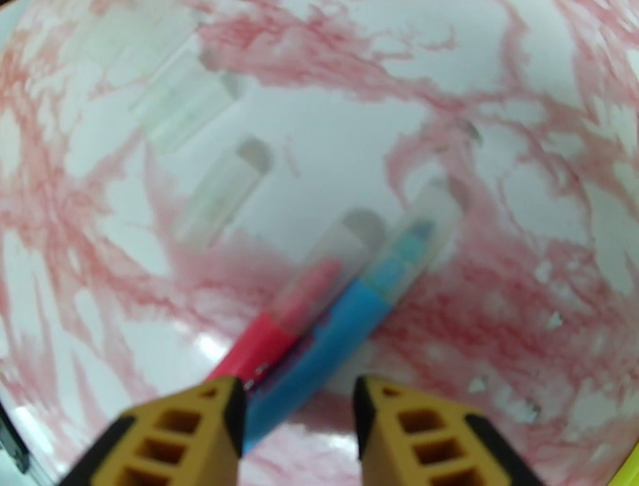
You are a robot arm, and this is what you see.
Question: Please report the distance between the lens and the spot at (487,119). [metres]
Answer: 0.099 metres

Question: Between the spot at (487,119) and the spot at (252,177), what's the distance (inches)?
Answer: 3.4 inches

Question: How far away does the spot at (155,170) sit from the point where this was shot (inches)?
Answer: 5.0 inches

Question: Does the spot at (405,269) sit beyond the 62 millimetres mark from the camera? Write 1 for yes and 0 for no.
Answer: 1

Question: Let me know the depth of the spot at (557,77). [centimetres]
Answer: 9.1 centimetres

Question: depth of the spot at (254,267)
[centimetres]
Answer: 11.4 centimetres

